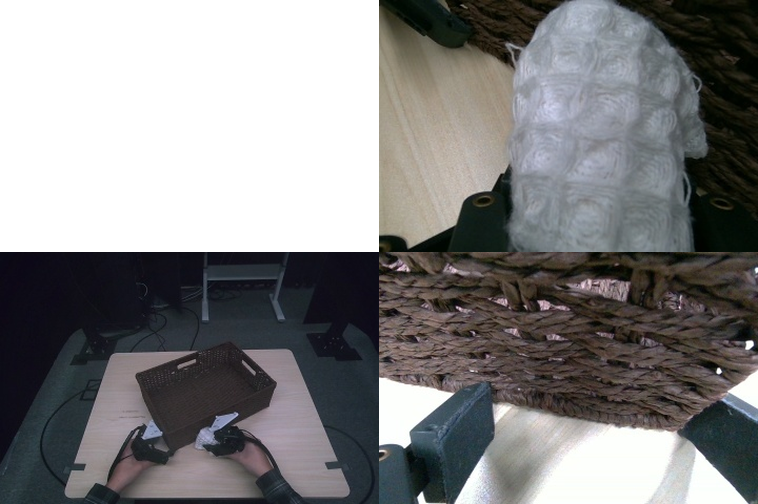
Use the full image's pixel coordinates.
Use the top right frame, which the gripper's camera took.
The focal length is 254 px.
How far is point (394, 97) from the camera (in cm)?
14.6
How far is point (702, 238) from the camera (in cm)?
6.5
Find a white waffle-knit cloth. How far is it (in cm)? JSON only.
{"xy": [600, 145], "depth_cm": 6.4}
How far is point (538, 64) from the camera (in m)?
0.075
